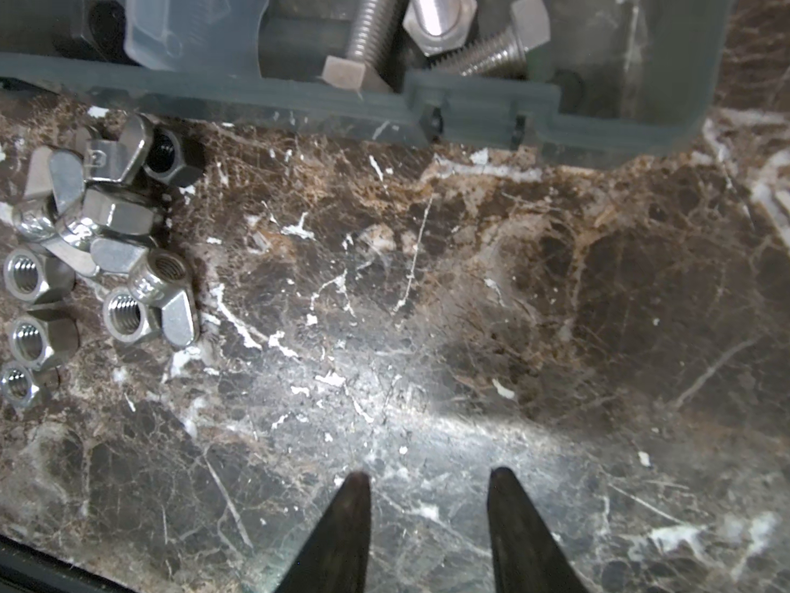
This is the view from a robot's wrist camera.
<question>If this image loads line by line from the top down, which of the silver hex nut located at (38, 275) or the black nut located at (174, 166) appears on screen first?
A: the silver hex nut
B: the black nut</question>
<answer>B: the black nut</answer>
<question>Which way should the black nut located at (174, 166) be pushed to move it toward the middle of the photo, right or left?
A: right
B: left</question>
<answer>A: right</answer>
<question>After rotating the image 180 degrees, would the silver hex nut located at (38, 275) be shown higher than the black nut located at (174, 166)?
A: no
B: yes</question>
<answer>B: yes</answer>
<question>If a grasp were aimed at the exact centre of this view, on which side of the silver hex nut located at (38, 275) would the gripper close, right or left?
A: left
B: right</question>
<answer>B: right</answer>
